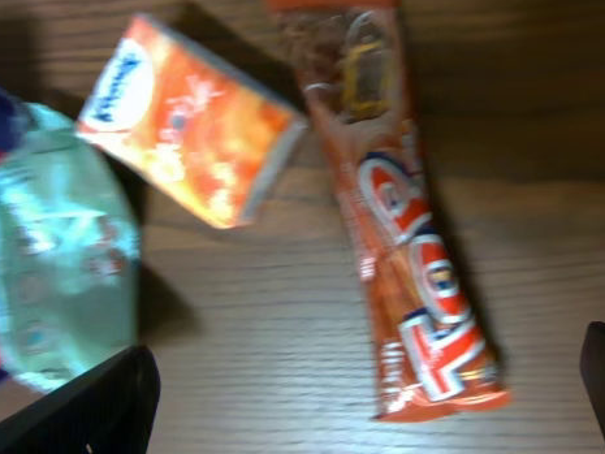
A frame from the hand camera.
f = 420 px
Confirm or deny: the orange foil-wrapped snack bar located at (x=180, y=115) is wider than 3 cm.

yep

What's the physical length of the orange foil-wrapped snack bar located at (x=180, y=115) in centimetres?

8 cm

